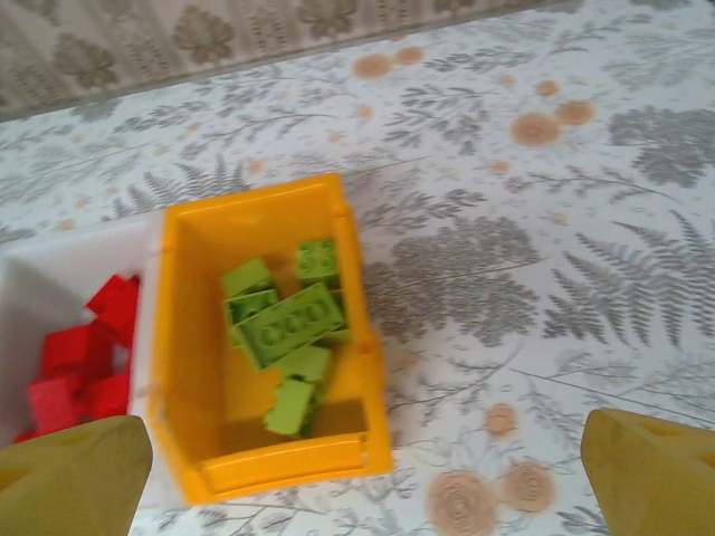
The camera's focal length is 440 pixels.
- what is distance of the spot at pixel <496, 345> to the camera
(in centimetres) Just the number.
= 29.6
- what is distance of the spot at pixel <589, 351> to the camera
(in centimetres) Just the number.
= 28.5
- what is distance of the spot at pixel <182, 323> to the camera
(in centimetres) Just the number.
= 26.2
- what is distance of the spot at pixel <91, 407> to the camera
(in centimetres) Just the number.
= 27.4
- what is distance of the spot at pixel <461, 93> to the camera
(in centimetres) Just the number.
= 41.7
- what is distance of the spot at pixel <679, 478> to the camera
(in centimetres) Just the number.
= 6.7
